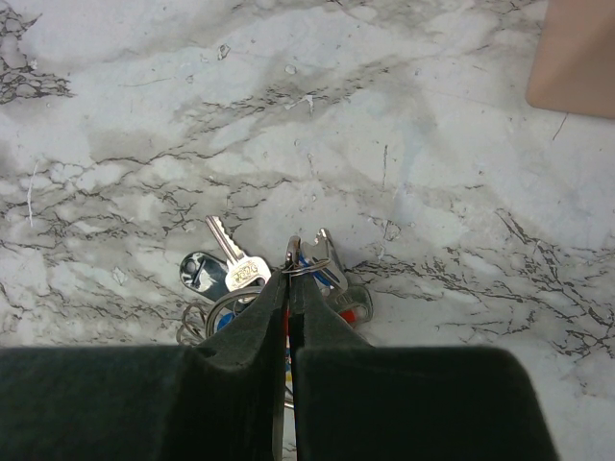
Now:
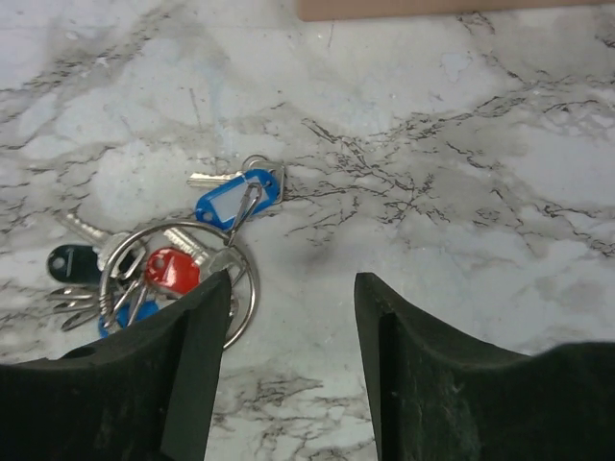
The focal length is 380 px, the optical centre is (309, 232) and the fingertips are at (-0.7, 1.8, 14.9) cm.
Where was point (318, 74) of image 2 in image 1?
[531, 165]
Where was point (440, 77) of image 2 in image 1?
out of view
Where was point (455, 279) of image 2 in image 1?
out of view
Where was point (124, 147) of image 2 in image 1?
[300, 183]
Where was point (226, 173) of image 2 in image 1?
[394, 240]
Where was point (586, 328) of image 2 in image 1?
out of view
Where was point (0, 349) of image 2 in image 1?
[122, 334]
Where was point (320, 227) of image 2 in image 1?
[479, 330]
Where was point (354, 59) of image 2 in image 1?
[580, 159]
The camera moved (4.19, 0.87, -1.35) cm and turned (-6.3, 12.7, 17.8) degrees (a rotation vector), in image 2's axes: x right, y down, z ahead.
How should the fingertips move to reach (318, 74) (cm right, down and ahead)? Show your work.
Same point in image 1: (531, 165)
Lens distortion: small
With the camera's turn undone = (531, 165) rotated by (6.3, -12.7, -17.8) degrees = (401, 80)
Shift in x = 401 − 318 = 83 px
Pixels from centre = 401 − 309 = 92 px
Depth = (focal length × move right − pixels from centre × move ahead) ÷ shift = (380 × 4.19 − 92 × (-1.35)) ÷ 83 = (1592.2 − (-124.2)) ÷ 83 = 1716.4 ÷ 83 = 20.7 cm
Right of the camera = (x − centre x) × depth ÷ focal length = (318 − 309) × 20.7 ÷ 380 = 0.5 cm
Down from the camera = (y − centre y) × depth ÷ focal length = (74 − 232) × 20.7 ÷ 380 = -8.6 cm
Offset = (right, down, depth) − fingertips = (0.5, -8.6, 20.7) − (-0.7, 1.8, 14.9) = (1.2, -10.4, 5.8) cm
Between the fingers? no
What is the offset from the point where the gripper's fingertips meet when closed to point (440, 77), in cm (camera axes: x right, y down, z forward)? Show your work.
Same point in image 1: out of view, so can't triangulate
Depth by eye ≈ 20.3 cm
Right of the camera ≈ 7.1 cm
Down from the camera ≈ -8.4 cm
Offset = (right, down, depth) − fingertips = (7.1, -8.4, 20.3) − (-0.7, 1.8, 14.9) = (7.8, -10.2, 5.4) cm
Between the fingers? no
